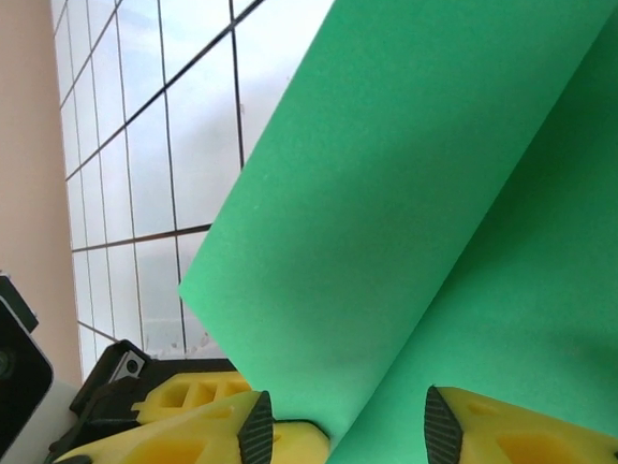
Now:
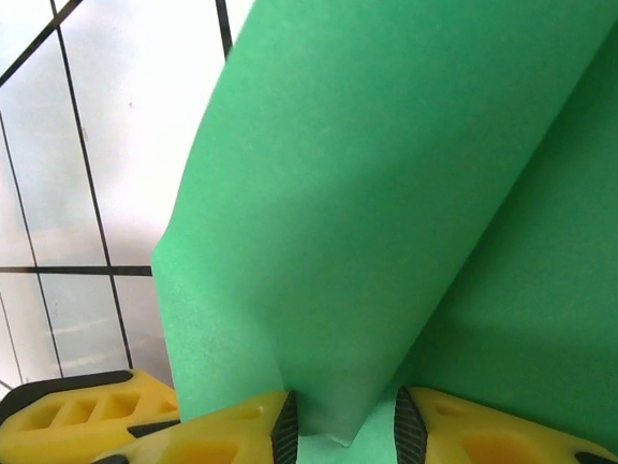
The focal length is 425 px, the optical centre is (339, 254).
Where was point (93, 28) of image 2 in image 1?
[264, 25]
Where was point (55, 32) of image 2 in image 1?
[229, 33]
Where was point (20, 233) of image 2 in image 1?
[166, 203]
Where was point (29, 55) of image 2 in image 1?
[203, 55]
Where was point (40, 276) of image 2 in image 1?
[177, 238]
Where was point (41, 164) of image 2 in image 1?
[196, 141]
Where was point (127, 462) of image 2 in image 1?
on the gripper
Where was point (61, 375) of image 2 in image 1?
[182, 325]
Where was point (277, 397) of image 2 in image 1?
on the gripper
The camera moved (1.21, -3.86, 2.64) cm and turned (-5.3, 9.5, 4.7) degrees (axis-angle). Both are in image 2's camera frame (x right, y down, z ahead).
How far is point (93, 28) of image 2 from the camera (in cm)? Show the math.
In image 1: (264, 25)
Lens distortion: small
Without the rotation = (264, 25) rotated by (5.3, -9.5, -4.7) degrees = (159, -31)
Parallax in x = 159 - 93 = 66 px
Pixels from centre = 159 - 339 = -180 px
Depth = (focal length * move right - pixels from centre * move ahead) / parallax = (425 * 1.21 - (-180) * 2.64) / 66 = (514.25 - (-475.2)) / 66 = 989.45 / 66 = 15.0 cm
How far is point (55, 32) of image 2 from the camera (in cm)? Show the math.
In image 1: (229, 33)
Lens distortion: small
Without the rotation = (229, 33) rotated by (5.3, -9.5, -4.7) degrees = (119, -22)
Parallax in x = 119 - 55 = 64 px
Pixels from centre = 119 - 339 = -220 px
Depth = (focal length * move right - pixels from centre * move ahead) / parallax = (425 * 1.21 - (-220) * 2.64) / 64 = (514.25 - (-580.8)) / 64 = 1095.05 / 64 = 17.1 cm
